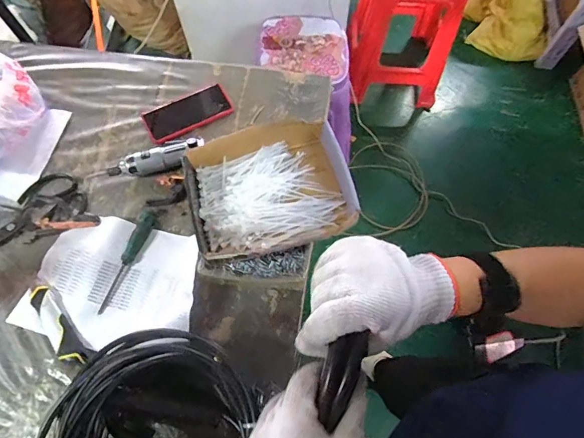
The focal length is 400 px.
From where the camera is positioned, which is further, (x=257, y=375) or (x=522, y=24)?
(x=522, y=24)

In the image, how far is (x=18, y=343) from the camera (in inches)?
24.44

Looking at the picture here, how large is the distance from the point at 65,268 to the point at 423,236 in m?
1.253

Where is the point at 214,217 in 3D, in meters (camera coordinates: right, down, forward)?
(-0.122, -0.002, 0.620)

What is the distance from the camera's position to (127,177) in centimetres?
72.1

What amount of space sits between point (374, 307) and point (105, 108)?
2.362ft

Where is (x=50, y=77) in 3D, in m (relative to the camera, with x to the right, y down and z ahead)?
(-0.483, -0.284, 0.793)

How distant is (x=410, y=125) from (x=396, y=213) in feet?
1.513

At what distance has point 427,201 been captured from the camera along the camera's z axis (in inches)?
63.12

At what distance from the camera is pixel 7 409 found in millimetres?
587

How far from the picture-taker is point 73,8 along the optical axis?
174.4cm

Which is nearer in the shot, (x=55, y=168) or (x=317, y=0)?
(x=55, y=168)

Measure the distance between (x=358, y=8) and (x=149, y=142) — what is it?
121.5cm

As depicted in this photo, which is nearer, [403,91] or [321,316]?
[321,316]

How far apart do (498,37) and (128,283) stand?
2.137 metres

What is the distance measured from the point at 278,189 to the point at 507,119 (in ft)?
5.314

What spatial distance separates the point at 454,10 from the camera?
4.853 feet

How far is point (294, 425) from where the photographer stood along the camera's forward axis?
10.85 inches

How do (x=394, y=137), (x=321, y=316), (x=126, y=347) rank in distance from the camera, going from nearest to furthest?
1. (x=321, y=316)
2. (x=126, y=347)
3. (x=394, y=137)

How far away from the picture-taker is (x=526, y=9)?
1.945m

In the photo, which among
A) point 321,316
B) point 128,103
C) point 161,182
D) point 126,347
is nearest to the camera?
point 321,316

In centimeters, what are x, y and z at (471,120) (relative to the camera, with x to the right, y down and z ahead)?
(83.0, -45.7, 183.0)

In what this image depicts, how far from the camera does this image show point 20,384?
1.964 ft
